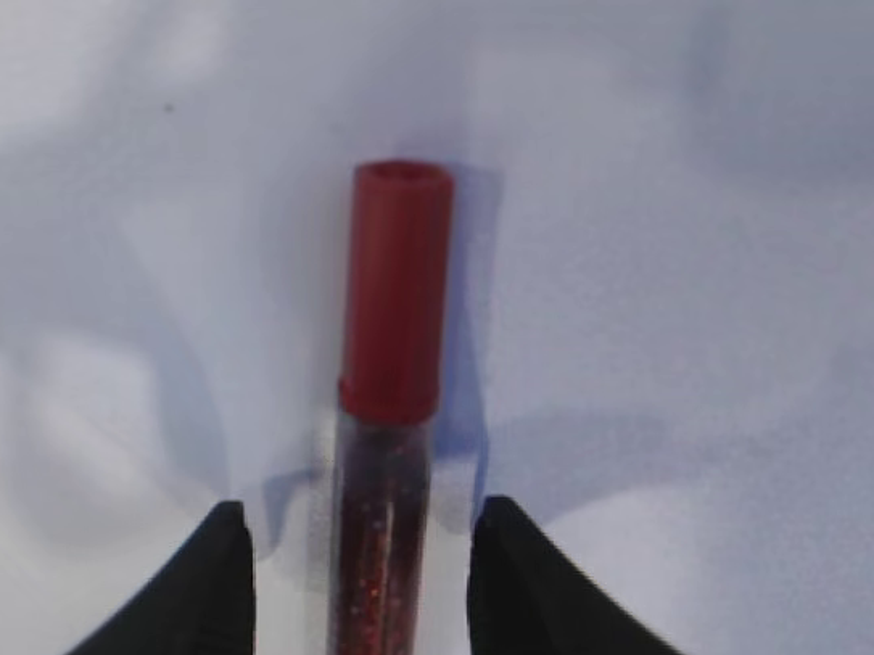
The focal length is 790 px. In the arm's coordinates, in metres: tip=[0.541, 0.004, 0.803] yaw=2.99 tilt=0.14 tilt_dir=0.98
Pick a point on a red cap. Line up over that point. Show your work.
Red cap: pixel (395, 290)
Where the gripper would land: (358, 522)
Error right in the image ≈ 0.005 m
Error up in the image ≈ 0.040 m
Image right, in the arm's axes = (cos(yaw), sin(yaw)) = (cos(2.99), sin(2.99)) = (-0.989, 0.151)
Image up, in the arm's axes = (-sin(yaw), cos(yaw)) = (-0.151, -0.989)
Move = error right × image right + error up × image up = 0.005 × (-0.989, 0.151) + 0.040 × (-0.151, -0.989) = (-0.011, -0.039) m
Goal = tip + move = (0.541, 0.004) + (-0.011, -0.039) = (0.530, -0.035) m
Length of the move = √((-0.011)² + (-0.039)²) = 0.041 m
Already lined up (within 0.02 m)? 0.041 ≥ 0.02, so no
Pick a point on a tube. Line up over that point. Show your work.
Tube: pixel (382, 549)
Where the gripper would land: (358, 522)
Error right in the image ≈ 0.004 m
Error up in the image ≈ 0.001 m
Image right, in the arm's axes = (cos(yaw), sin(yaw)) = (cos(2.99), sin(2.99)) = (-0.989, 0.151)
Image up, in the arm's axes = (-sin(yaw), cos(yaw)) = (-0.151, -0.989)
Move = error right × image right + error up × image up = 0.004 × (-0.989, 0.151) + 0.001 × (-0.151, -0.989) = (-0.004, 0.000) m
Goal = tip + move = (0.541, 0.004) + (-0.004, 0.000) = (0.537, 0.004) m
Length of the move = √((-0.004)² + 0.000²) = 0.004 m
Already lined up (within 0.02 m)? 0.004 < 0.02, so yes
